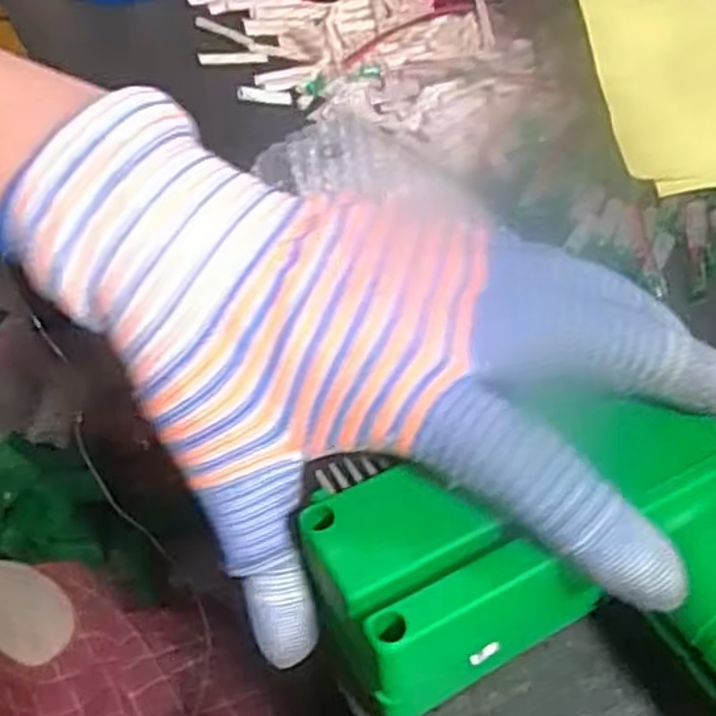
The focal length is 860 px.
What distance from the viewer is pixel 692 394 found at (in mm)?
212

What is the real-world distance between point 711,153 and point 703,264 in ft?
0.141

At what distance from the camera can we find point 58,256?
8.19 inches

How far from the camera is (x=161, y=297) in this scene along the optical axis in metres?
0.212

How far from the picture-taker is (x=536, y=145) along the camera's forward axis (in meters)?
0.353

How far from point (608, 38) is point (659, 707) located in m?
0.249

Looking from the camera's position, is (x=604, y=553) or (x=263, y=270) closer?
(x=604, y=553)

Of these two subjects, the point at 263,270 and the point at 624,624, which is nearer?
the point at 263,270

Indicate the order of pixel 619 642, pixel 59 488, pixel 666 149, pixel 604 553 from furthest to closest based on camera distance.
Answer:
pixel 59 488
pixel 666 149
pixel 619 642
pixel 604 553

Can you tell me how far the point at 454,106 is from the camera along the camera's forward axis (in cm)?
37.0

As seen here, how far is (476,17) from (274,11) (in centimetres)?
9.1

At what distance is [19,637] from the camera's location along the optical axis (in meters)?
0.348

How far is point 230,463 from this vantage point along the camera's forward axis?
213mm

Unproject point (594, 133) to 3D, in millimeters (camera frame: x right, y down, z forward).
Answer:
(93, -87, 347)

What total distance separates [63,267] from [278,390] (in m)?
0.058

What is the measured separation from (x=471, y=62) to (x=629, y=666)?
25.9 cm

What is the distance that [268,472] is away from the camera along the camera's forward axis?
0.709ft

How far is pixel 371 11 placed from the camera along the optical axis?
15.82 inches

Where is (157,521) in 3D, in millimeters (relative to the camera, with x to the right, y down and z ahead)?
(-240, 197, 1027)

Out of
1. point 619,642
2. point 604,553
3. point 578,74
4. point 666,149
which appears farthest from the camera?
point 578,74

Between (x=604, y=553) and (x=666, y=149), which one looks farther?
(x=666, y=149)

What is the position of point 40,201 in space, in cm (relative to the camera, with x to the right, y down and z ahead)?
(-7.2, -3.5, 20.4)

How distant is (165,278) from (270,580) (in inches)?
3.16
